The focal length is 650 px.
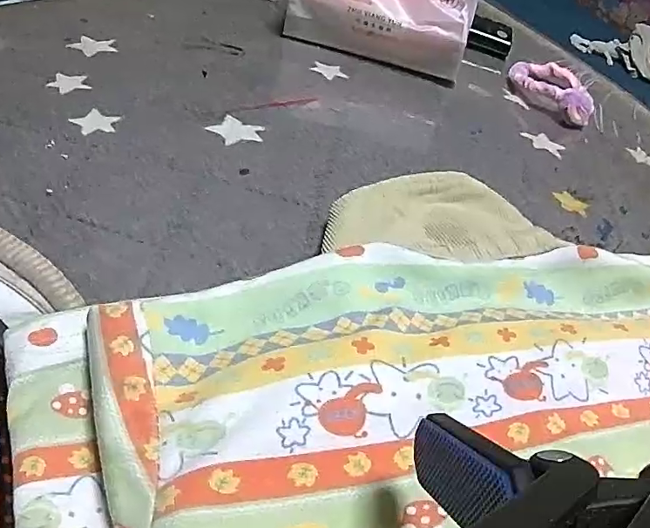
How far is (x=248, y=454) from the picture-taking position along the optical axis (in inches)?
6.82

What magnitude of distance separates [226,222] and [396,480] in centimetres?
13.7

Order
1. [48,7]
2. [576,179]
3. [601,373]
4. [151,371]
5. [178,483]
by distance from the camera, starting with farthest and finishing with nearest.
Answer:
[48,7]
[576,179]
[601,373]
[151,371]
[178,483]

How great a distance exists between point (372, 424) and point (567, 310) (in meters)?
0.107

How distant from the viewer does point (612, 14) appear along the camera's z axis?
1617 millimetres

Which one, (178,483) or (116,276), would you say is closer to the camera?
(178,483)

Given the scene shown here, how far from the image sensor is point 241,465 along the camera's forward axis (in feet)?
0.558

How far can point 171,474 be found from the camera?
165 mm

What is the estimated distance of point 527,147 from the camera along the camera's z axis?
37.6cm

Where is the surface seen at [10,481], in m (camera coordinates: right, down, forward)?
(-0.093, 0.067, 0.171)

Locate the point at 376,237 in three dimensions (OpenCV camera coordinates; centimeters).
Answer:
(2.1, -1.0, 25.6)

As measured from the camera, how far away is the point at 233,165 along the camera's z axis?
0.300 meters

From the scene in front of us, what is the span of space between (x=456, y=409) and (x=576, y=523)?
0.349 feet

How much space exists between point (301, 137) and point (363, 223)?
8.9 centimetres

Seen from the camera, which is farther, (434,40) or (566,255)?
(434,40)

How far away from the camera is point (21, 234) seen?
0.788 feet

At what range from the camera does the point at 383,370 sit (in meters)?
0.202
